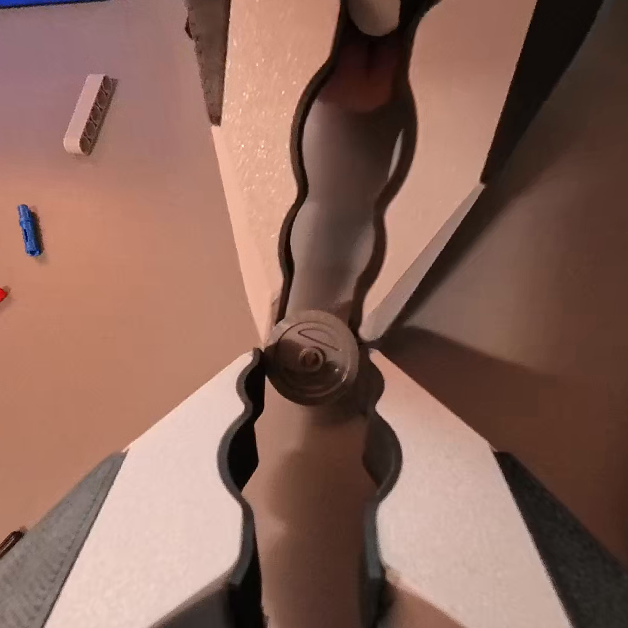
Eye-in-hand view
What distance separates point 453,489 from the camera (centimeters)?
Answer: 8.0 cm from the camera.
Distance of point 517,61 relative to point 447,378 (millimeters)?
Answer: Roughly 86 mm in a straight line.
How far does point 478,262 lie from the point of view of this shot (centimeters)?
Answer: Somewhere near 17.6 cm.
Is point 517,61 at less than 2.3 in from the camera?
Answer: no
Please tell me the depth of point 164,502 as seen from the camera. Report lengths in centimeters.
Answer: 7.7 cm.
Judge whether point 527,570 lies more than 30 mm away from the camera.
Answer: yes
